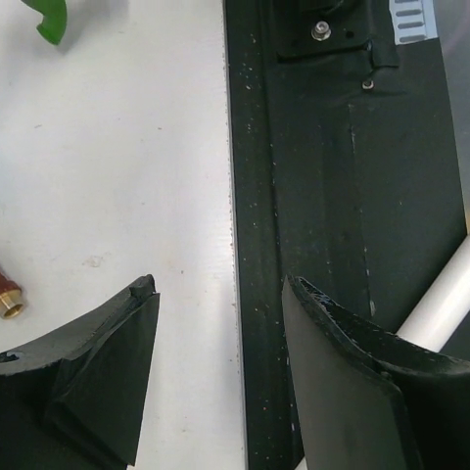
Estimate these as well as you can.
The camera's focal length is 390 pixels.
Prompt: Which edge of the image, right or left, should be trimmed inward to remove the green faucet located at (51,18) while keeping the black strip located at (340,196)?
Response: left

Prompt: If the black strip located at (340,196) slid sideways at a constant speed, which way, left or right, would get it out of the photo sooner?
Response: right

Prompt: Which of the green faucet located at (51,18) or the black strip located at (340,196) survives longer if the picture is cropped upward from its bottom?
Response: the green faucet

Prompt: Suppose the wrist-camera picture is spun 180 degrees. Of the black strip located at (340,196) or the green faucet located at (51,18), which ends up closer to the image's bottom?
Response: the green faucet

